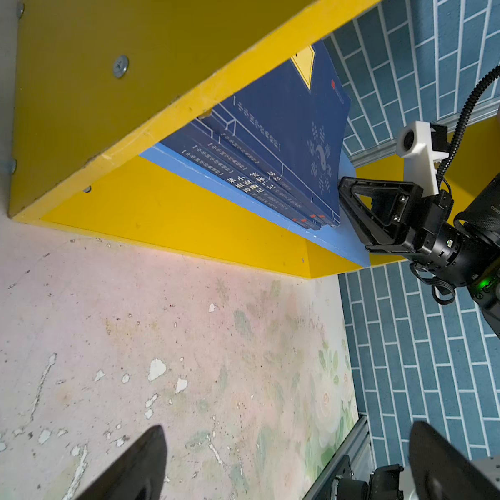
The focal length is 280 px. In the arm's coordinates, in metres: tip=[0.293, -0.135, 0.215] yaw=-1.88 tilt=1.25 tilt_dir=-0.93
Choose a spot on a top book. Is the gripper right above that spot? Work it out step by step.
Top book: at (282, 120)
Where the gripper would land: (14, 424)
Error right in the image ≈ 0.022 m
Error up in the image ≈ 0.173 m
Image right, in the arm's axes = (cos(yaw), sin(yaw)) = (cos(-1.88), sin(-1.88)) = (-0.304, -0.953)
Image up, in the arm's axes = (-sin(yaw), cos(yaw)) = (0.953, -0.304)
Move = error right * image right + error up * image up = 0.022 * (-0.304, -0.953) + 0.173 * (0.953, -0.304) = (0.158, -0.074) m
New position = tip + move = (0.293, -0.135) + (0.158, -0.074) = (0.451, -0.209) m
Distance to move = sqrt(0.158^2 + (-0.074)^2) = 0.174 m
Lined up (within 0.02 m)? 0.174 >= 0.02, so no
